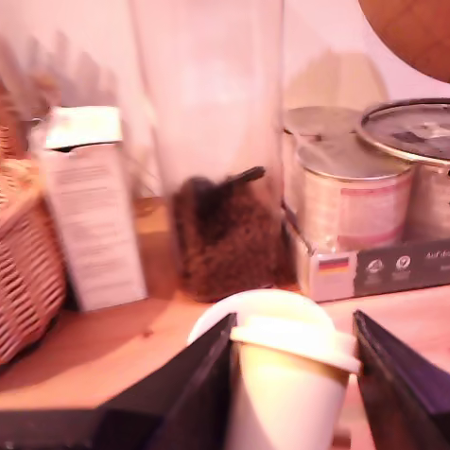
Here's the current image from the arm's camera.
Measured in 3D, the distance from the wicker basket near (18, 278) to the white carton near (78, 153) is 9.5 cm.
Measured end to end, the white carton is approximately 17.4 cm.
The distance from the camera to the white carton is 30.5 cm.
